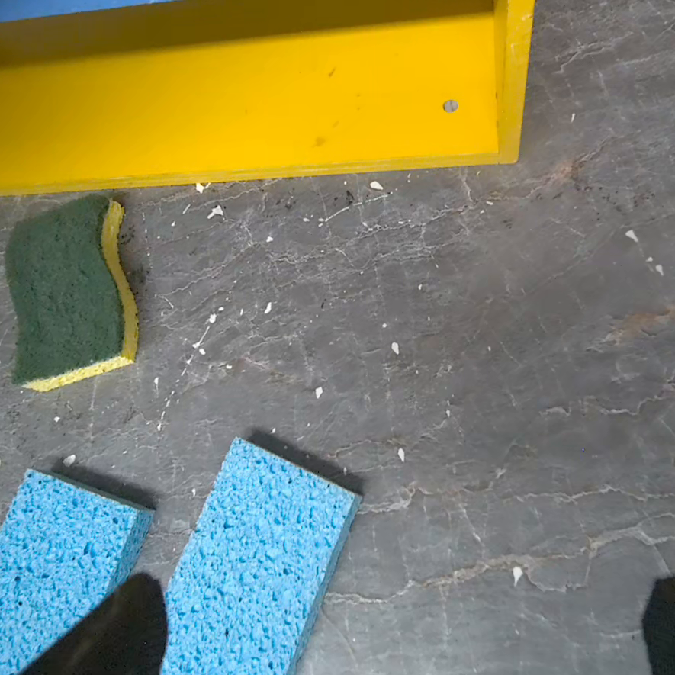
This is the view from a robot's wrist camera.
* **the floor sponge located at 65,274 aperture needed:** 0.076 meters.
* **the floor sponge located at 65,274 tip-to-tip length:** 0.113 meters.
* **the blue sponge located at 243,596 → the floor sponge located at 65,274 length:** 0.214 meters.
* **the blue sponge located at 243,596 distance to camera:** 0.256 meters.
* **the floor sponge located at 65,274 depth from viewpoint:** 0.322 meters.
